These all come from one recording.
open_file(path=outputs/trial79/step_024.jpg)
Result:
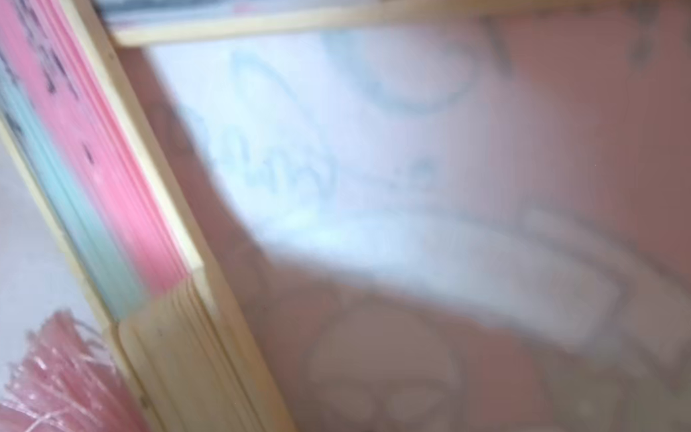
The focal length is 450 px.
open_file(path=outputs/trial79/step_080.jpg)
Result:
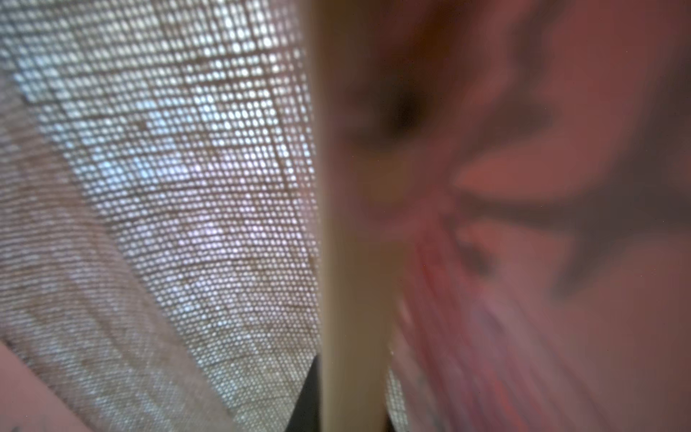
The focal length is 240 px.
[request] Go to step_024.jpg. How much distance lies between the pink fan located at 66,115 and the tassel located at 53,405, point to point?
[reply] 6.6 cm
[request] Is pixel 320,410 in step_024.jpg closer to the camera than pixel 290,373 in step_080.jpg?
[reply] yes
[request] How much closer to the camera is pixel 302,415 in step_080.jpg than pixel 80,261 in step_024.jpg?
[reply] 2.8 cm
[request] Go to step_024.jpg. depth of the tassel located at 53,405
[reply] 9.6 cm
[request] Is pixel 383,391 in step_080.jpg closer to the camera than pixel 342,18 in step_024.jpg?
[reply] yes
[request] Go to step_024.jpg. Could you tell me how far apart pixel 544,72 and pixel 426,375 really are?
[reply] 6.7 cm
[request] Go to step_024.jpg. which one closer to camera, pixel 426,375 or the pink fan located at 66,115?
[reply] the pink fan located at 66,115
